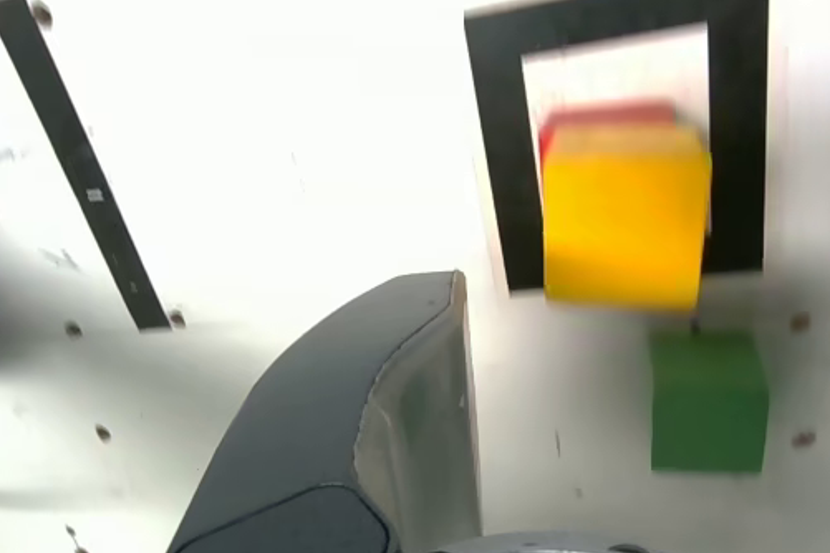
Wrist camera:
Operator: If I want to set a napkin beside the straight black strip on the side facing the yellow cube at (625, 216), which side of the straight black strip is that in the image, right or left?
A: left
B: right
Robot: B
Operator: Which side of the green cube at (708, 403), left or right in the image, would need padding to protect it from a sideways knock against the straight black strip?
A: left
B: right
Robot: A
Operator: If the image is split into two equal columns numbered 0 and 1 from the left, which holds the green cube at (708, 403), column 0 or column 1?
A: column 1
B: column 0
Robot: A
